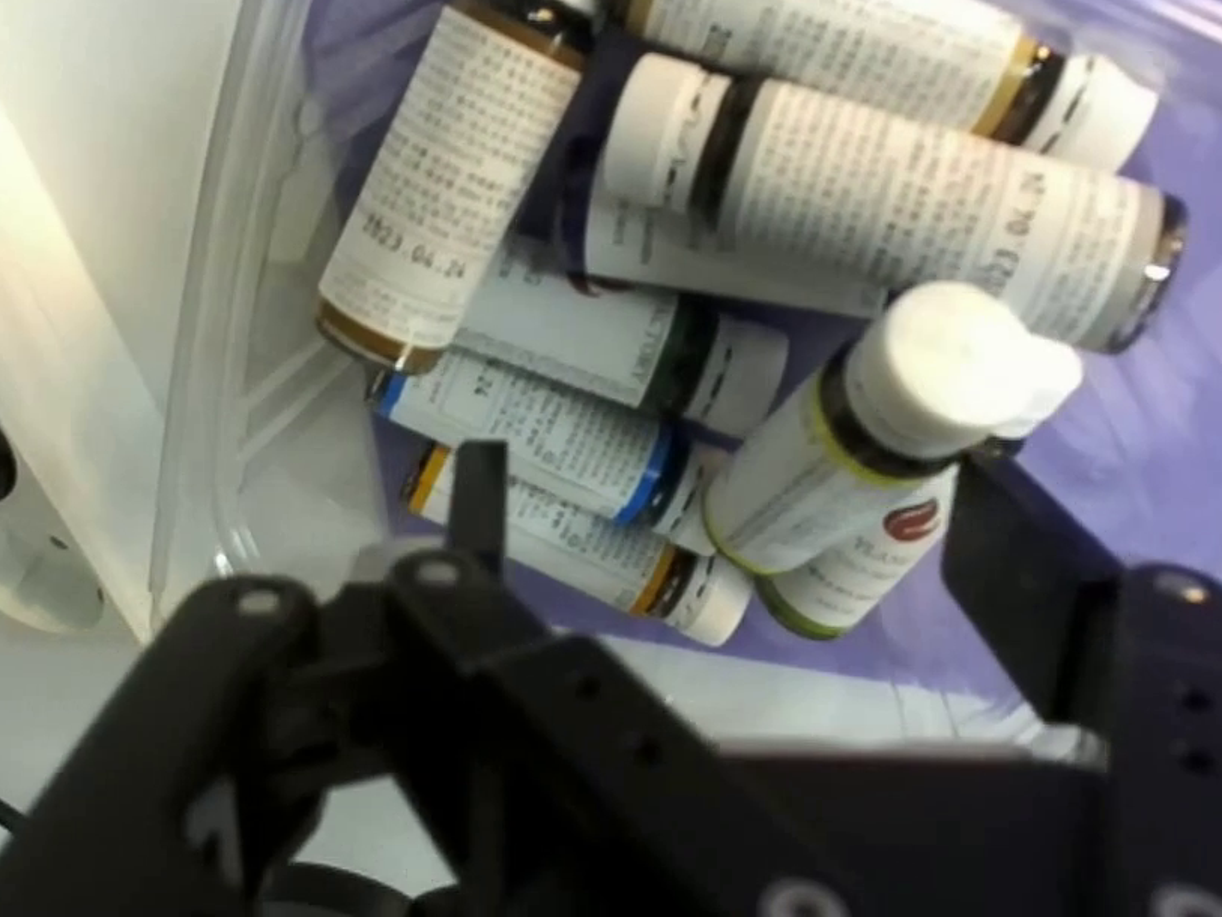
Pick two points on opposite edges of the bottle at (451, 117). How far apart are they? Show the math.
Physical span ≈ 2.3 cm
Edges: (404, 95), (539, 159)
Span in the image = √((539 - 404)² + (159 - 95)²) = 149 px
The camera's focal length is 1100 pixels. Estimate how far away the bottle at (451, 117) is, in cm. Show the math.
Depth = focal length · physical span / span in the image = 1100 · 2.3 / 149 = 17.0 cm
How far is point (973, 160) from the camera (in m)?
0.148
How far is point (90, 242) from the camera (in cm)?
24.6
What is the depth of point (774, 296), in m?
0.177
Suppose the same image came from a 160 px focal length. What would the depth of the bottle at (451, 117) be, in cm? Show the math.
Depth = focal length · physical span / span in the image = 160 · 2.3 / 149 = 2.5 cm
